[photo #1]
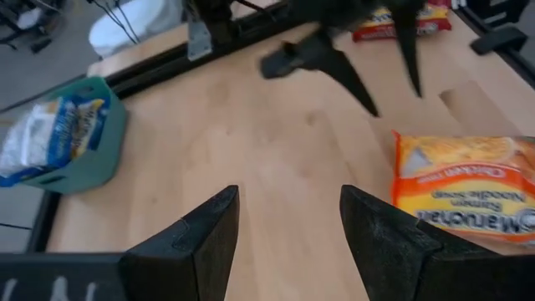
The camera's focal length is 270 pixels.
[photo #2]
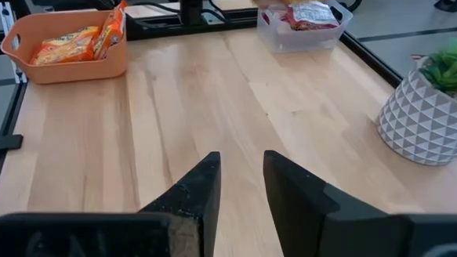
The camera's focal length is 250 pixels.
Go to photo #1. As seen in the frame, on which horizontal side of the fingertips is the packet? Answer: right
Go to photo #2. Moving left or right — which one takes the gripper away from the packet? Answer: right
